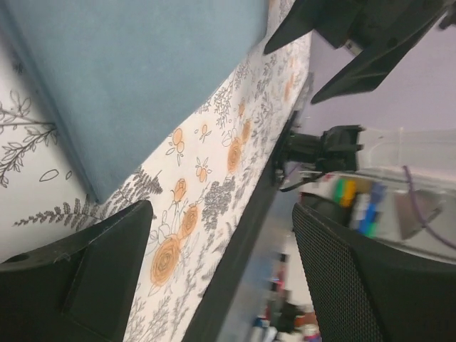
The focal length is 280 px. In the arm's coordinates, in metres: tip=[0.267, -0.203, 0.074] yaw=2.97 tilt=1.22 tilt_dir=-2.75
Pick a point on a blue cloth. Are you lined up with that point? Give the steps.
Blue cloth: pixel (121, 70)
Where the gripper would land if lowered straight down: (135, 189)
Gap right in the picture ≈ -0.015 m
Gap up in the picture ≈ 0.068 m
Picture right, in the arm's axes = (cos(yaw), sin(yaw)) = (cos(2.97), sin(2.97)) = (-0.985, 0.171)
Picture up, in the arm's axes = (-sin(yaw), cos(yaw)) = (-0.171, -0.985)
Move = gap right · picture right + gap up · picture up = -0.015 · (-0.985, 0.171) + 0.068 · (-0.171, -0.985) = (0.003, -0.070) m
Goal = tip + move = (0.267, -0.203) + (0.003, -0.070) = (0.270, -0.273) m
Distance to move = √(0.003² + (-0.070)²) = 0.070 m
Lined up (within 0.02 m)? 0.070 ≥ 0.02, so no
